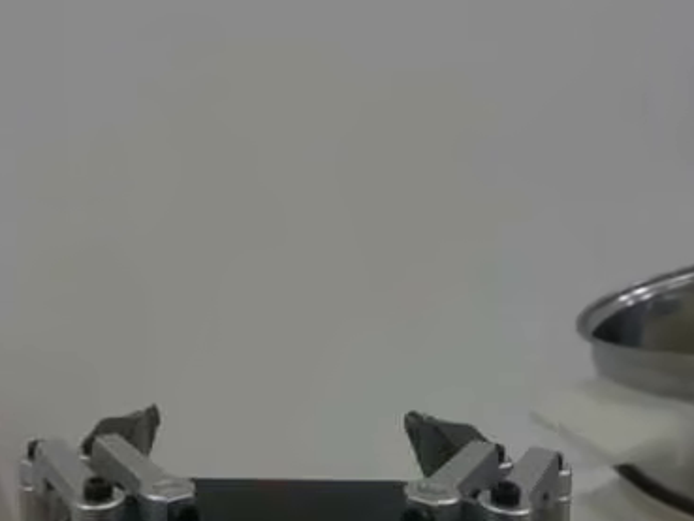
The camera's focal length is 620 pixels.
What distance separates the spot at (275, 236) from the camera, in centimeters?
Around 65.9 cm.
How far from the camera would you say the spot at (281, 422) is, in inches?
Roughly 26.3 in.
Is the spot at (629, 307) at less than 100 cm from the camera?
yes
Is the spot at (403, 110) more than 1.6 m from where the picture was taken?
no
